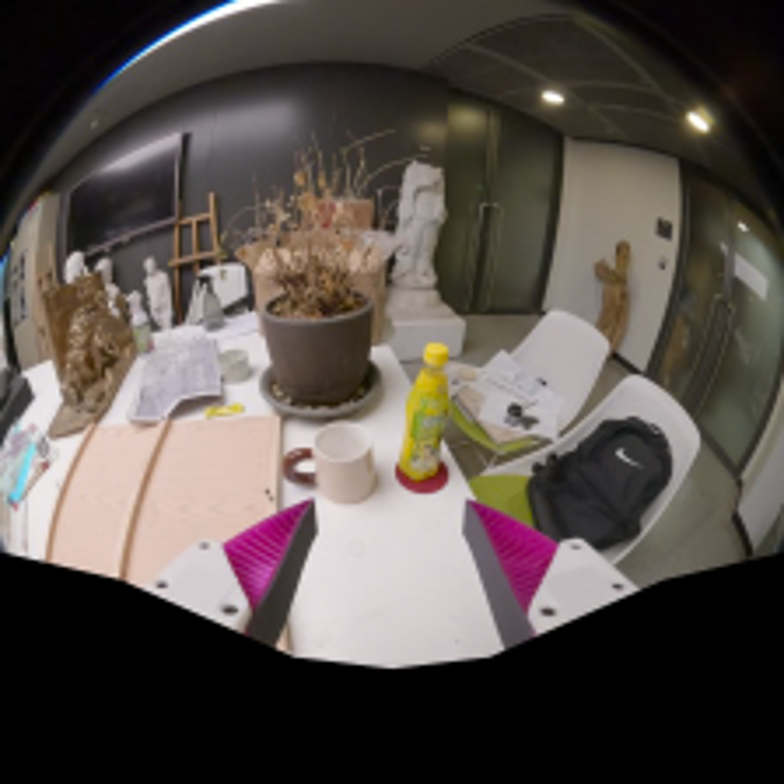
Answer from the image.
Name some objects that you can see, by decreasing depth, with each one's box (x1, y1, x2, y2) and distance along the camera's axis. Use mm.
wooden statue: [595, 242, 630, 350], 2494 mm
white statue: [392, 161, 448, 290], 1951 mm
wooden easel: [168, 192, 220, 322], 1934 mm
white statue: [144, 256, 172, 329], 1818 mm
white chair: [452, 308, 609, 466], 1136 mm
black backpack: [528, 416, 672, 550], 633 mm
potted dried plant: [262, 231, 374, 406], 510 mm
red coaster: [396, 462, 448, 494], 495 mm
white mug: [284, 420, 374, 504], 490 mm
yellow bottle: [399, 343, 448, 483], 403 mm

